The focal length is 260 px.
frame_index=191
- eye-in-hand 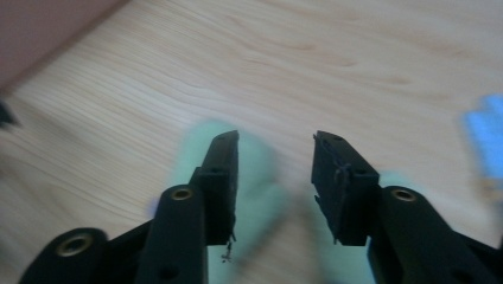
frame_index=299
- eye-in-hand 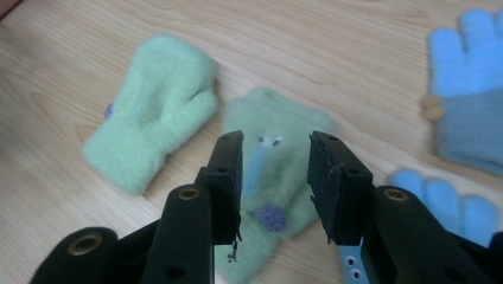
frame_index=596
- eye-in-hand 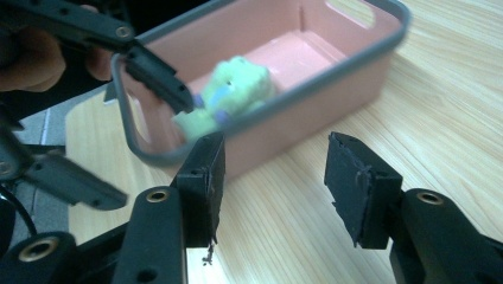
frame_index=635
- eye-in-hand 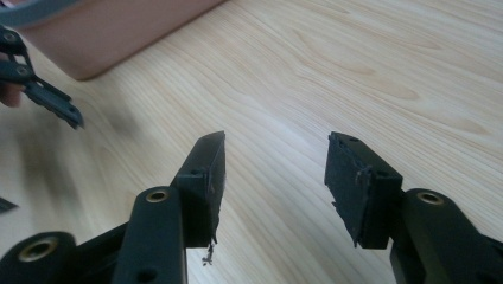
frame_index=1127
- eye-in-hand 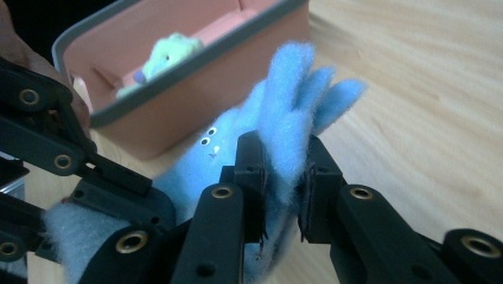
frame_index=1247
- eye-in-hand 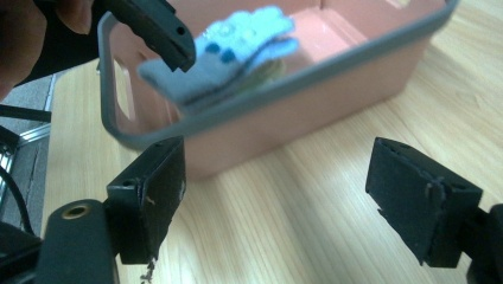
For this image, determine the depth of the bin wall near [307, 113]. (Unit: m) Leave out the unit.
0.208
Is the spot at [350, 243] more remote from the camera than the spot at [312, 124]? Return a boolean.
False
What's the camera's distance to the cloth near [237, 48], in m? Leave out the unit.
0.217
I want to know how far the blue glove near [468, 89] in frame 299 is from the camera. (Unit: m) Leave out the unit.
0.166
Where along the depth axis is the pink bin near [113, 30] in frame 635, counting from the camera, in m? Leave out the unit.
0.266
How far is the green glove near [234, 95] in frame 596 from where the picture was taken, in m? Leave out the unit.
0.268
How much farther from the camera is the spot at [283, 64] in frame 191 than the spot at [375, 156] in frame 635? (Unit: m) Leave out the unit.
0.158
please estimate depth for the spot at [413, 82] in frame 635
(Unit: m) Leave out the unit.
0.215
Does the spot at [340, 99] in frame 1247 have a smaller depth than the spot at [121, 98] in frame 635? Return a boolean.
True
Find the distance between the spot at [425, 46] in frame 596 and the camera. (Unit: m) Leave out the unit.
0.311
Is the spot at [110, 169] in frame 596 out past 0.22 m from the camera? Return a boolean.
True
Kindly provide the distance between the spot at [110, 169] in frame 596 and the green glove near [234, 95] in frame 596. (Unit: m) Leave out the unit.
0.179
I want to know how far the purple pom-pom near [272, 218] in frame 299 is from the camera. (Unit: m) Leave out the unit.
0.142
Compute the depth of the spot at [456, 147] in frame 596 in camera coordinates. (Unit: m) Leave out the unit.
0.235
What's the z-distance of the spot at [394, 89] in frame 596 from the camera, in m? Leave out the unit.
0.286
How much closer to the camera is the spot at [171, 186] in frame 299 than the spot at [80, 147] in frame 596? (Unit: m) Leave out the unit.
0.165
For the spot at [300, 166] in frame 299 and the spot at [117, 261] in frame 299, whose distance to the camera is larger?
spot at [300, 166] in frame 299
